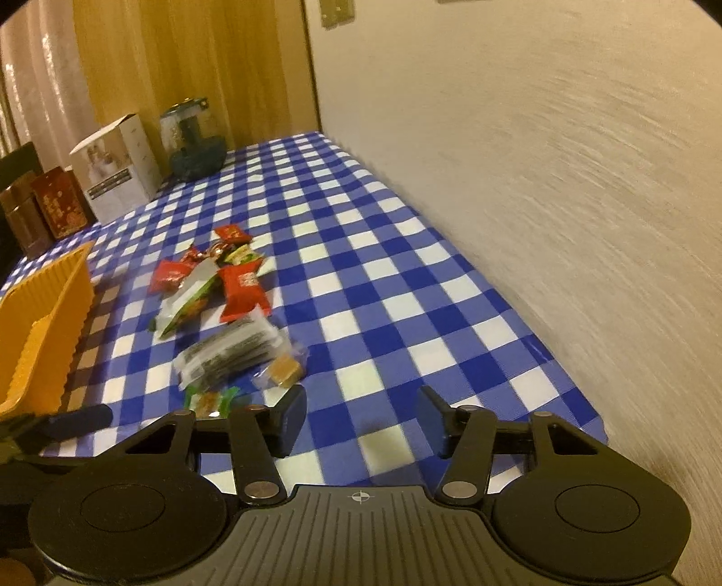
depth to pixel (417, 281): 0.301 m
range to pixel (605, 177): 0.136 m
camera distance pixel (212, 253) minus pixel (317, 460): 0.163 m
more distant: pixel (346, 371) or pixel (430, 469): pixel (346, 371)
